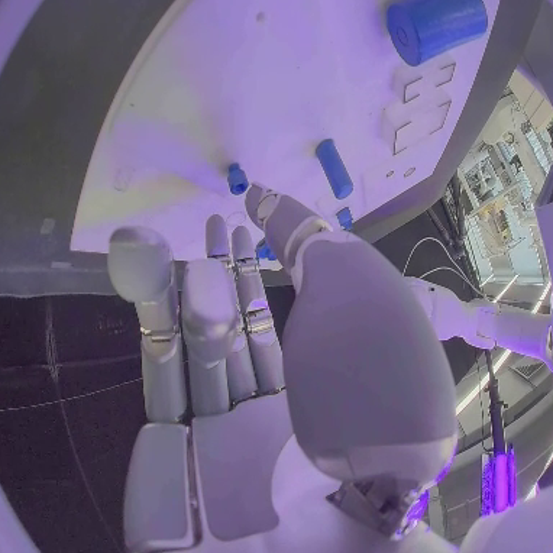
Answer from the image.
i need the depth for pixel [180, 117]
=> approx. 9.3 cm
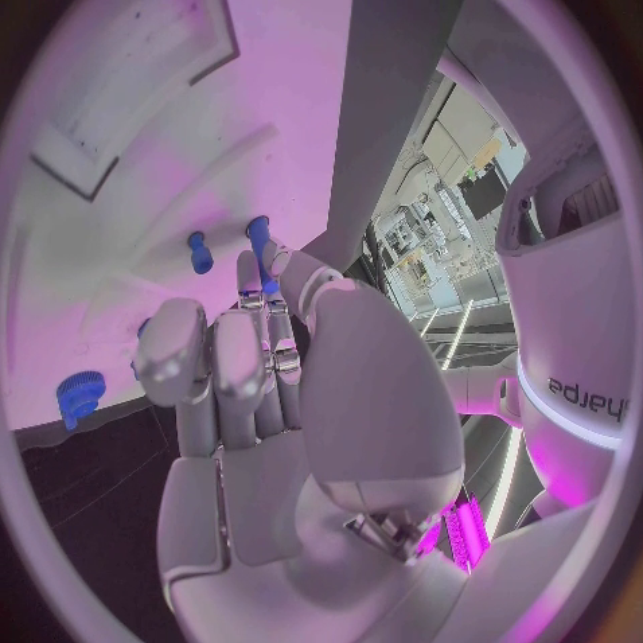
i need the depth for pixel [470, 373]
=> approx. 33.3 cm
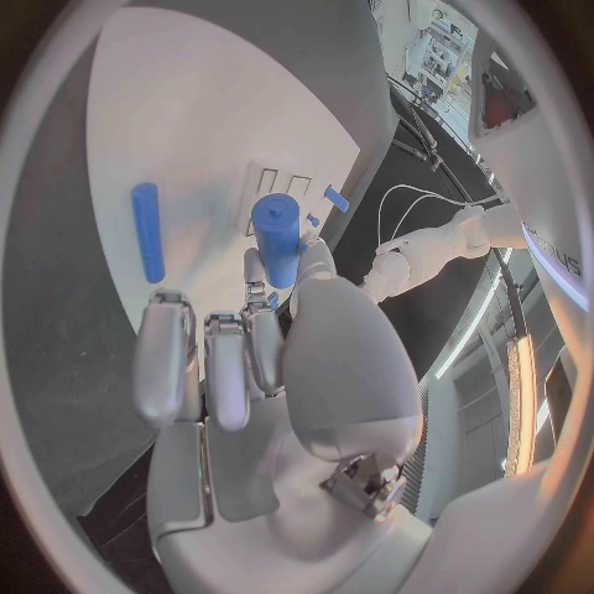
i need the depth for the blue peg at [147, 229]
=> approx. 6.7 cm
